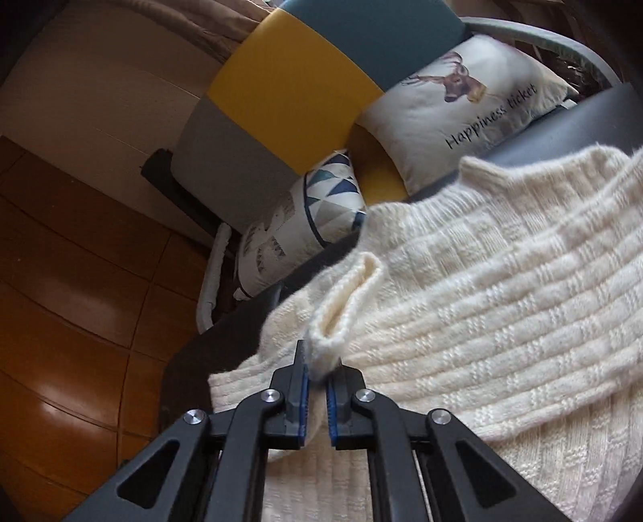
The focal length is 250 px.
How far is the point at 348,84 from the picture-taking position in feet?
1.689

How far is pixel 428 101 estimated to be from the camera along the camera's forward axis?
14.96 inches

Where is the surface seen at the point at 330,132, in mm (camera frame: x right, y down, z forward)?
(42, -439, 635)

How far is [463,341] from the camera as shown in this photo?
0.136 metres

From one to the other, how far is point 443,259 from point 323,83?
2.088 feet

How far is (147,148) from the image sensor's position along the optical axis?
2.813 ft

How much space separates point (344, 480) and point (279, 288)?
0.939 ft

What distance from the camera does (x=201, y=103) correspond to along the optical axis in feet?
1.952

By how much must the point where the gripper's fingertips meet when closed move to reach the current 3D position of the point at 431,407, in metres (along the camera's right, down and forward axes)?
(0.074, 0.046, 0.003)

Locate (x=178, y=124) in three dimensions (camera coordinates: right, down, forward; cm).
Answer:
(-60.6, -68.9, 79.6)

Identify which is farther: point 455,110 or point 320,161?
point 320,161

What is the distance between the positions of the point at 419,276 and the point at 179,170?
3.201ft

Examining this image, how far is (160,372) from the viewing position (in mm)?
960

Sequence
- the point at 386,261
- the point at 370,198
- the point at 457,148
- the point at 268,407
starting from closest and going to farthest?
1. the point at 268,407
2. the point at 386,261
3. the point at 457,148
4. the point at 370,198

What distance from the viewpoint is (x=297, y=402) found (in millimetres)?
76

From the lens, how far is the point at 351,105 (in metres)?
0.563

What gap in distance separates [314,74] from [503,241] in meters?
0.663

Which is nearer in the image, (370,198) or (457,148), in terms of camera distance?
(457,148)

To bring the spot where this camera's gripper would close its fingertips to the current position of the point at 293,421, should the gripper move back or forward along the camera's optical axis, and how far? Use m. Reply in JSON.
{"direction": "back", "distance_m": 0.060}

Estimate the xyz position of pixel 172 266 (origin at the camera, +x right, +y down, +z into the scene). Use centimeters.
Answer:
(-82.8, -8.5, 124.3)

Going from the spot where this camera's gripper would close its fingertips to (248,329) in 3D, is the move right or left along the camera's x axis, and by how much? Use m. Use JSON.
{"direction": "left", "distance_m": 0.118}

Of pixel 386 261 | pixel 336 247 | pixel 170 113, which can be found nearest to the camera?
pixel 386 261

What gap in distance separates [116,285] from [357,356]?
50.66 inches

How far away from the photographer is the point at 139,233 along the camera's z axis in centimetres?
114.1

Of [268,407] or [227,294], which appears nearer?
[268,407]

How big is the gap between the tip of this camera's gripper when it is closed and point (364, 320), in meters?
0.083

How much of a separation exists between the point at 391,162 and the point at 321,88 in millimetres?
292
